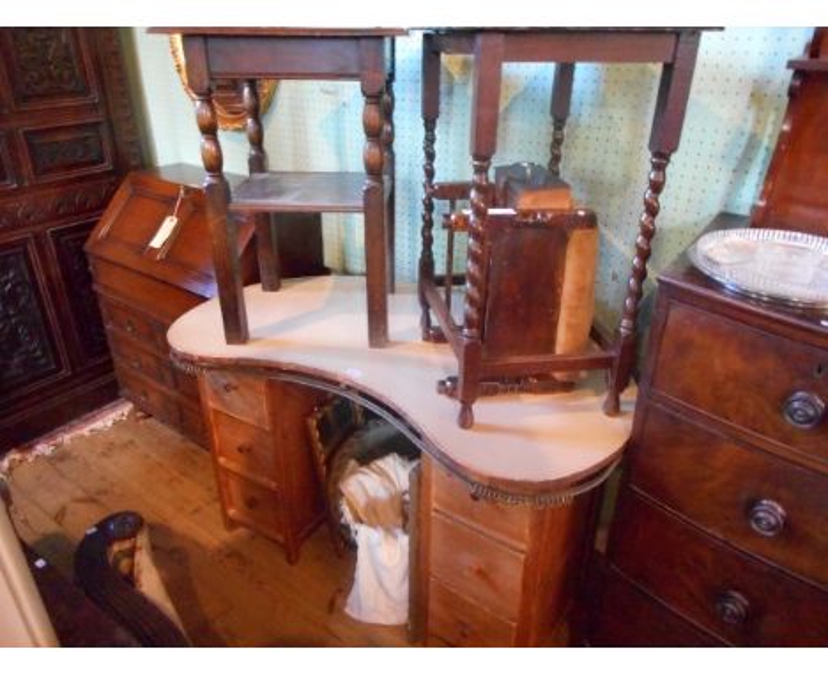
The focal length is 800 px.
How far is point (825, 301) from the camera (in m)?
1.28
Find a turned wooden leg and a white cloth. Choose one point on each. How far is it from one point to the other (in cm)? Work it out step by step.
Turned wooden leg: pixel (478, 218), depth ≈ 140.3 cm
White cloth: pixel (379, 540), depth ≈ 194.6 cm
Offset in the image plane ≈ 73.4 cm
Depth offset = 194.6 − 140.3 = 54.3 cm
Distance = √(offset in the image plane² + depth offset²) = √(73.4² + 54.3²) = 91.3 cm
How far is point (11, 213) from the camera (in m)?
2.43
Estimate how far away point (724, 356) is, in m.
1.37
